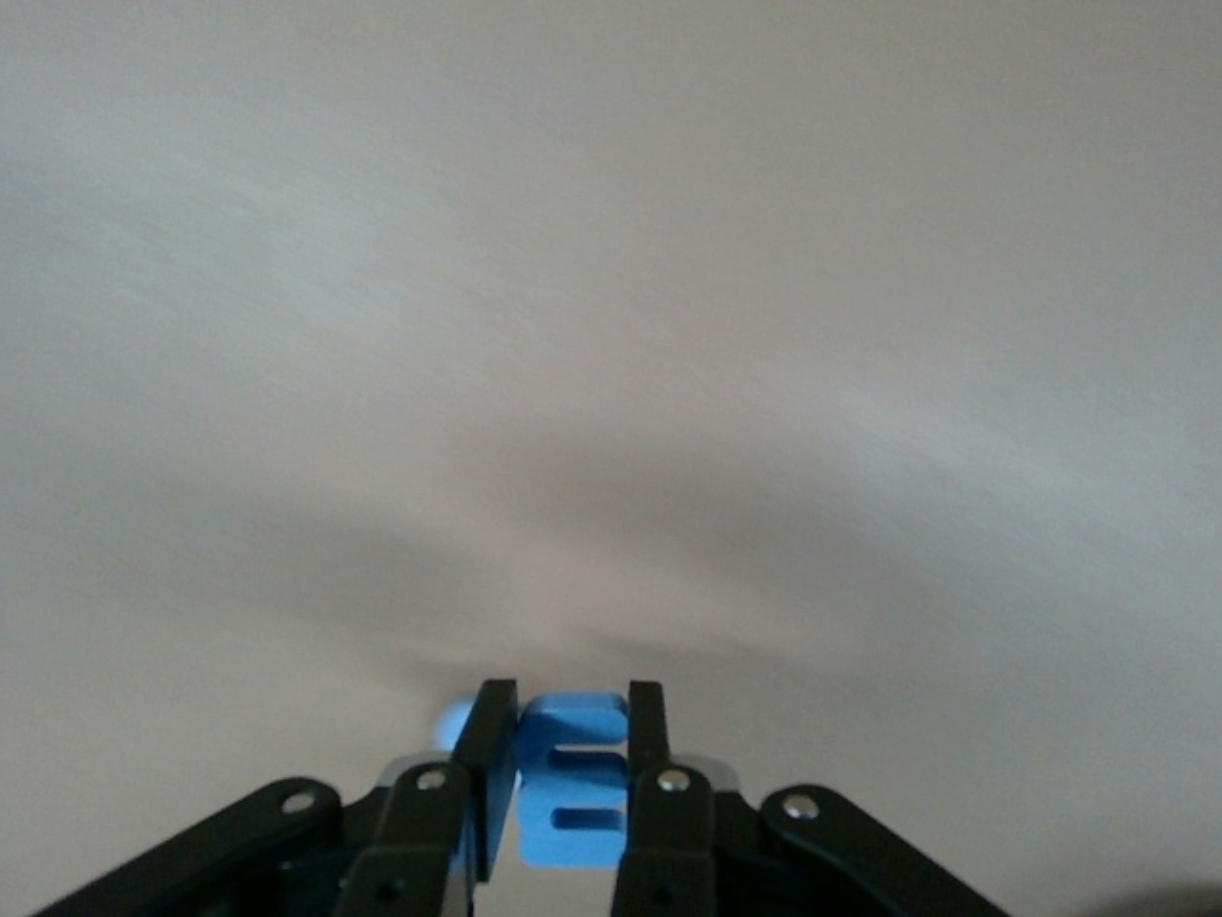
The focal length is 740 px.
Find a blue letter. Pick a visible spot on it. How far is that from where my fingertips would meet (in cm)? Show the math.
Where the fingertips would meet: at (570, 746), depth ≈ 16.4 cm
Blue letter: at (573, 774), depth ≈ 14.9 cm
Forward = object depth − fingertip depth = 14.9 − 16.4 = -1.5 cm
Right of the fingertips ≈ 0.2 cm
Down from the fingertips ≈ 0.0 cm
Distance = √(forward² + right² + down²) = √((-1.5)² + 0.2² + 0.0²) = 1.5 cm
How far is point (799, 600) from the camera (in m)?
0.23
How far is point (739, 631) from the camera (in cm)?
23.1
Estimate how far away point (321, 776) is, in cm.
22.7
